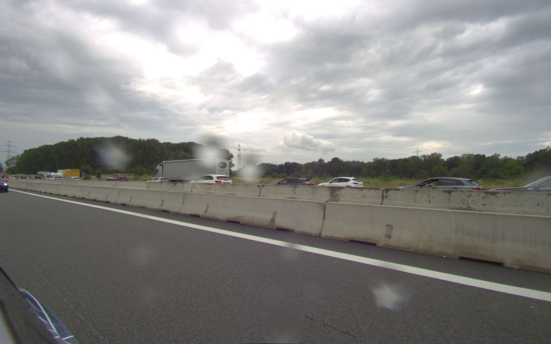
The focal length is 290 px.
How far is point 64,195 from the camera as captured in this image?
20.6 meters

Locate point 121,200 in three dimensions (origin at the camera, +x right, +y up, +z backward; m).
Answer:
(-7.48, -1.41, -14.30)

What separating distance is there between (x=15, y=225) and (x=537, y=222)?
14889 mm

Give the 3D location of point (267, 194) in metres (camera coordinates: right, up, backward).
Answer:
(-0.16, -1.09, -13.79)

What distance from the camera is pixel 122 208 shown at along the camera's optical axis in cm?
1328

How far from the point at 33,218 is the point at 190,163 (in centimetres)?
3165

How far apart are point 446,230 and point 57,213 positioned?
13.5 meters

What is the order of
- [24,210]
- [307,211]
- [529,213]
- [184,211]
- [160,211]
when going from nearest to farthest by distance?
[307,211]
[529,213]
[184,211]
[160,211]
[24,210]

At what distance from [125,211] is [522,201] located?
44.1 feet

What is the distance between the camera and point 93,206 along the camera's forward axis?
1392cm

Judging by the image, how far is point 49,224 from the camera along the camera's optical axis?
350 inches

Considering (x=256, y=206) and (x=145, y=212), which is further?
(x=145, y=212)

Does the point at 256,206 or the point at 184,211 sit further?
the point at 184,211

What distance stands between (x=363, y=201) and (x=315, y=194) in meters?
2.13

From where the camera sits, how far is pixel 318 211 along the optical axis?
6.81 meters

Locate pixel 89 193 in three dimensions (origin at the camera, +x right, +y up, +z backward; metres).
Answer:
(-11.09, -1.35, -17.50)

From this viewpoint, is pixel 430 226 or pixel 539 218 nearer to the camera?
pixel 430 226

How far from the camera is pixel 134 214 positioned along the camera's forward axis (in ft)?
36.8

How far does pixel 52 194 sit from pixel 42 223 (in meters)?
16.8

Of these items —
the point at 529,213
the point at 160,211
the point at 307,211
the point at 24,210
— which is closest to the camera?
the point at 307,211

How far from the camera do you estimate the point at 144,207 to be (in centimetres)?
1245

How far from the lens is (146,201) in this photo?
41.2ft

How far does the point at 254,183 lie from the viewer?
14301 millimetres
